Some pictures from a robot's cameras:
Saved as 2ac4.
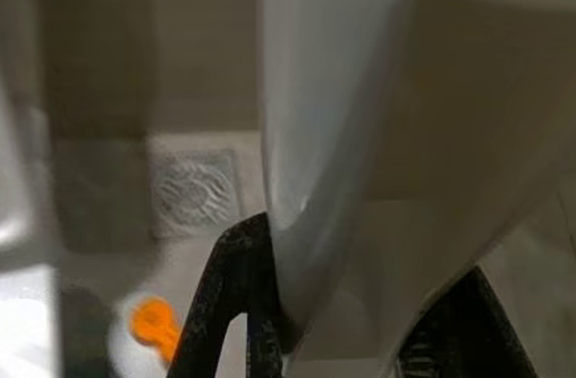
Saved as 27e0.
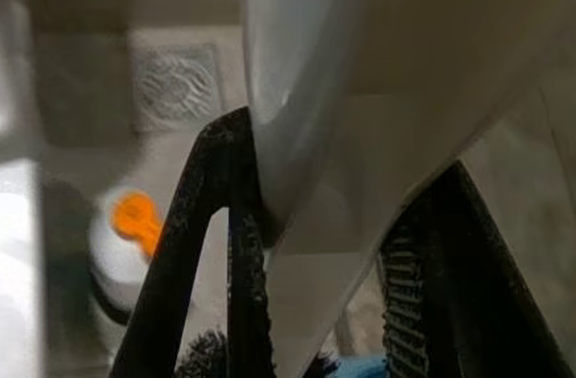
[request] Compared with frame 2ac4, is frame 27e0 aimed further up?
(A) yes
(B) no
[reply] (B)
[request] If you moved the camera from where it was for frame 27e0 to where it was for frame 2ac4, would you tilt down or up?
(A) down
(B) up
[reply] (B)
